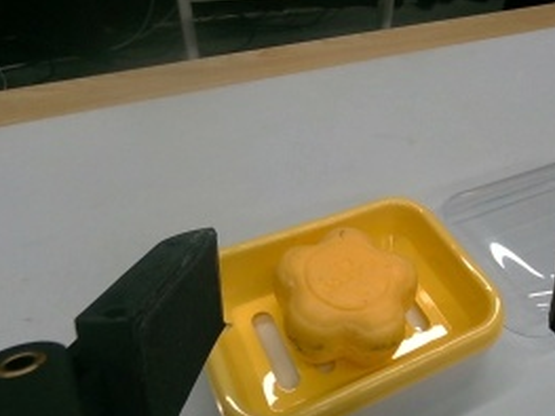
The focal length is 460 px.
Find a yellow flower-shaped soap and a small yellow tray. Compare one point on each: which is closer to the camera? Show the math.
Yellow flower-shaped soap: at (347, 284), depth ≈ 19.3 cm
Small yellow tray: at (461, 309), depth ≈ 22.2 cm
Depths: 19.3 < 22.2
Answer: yellow flower-shaped soap
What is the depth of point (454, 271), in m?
0.224
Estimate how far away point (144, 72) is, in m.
0.419
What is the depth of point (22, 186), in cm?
28.4
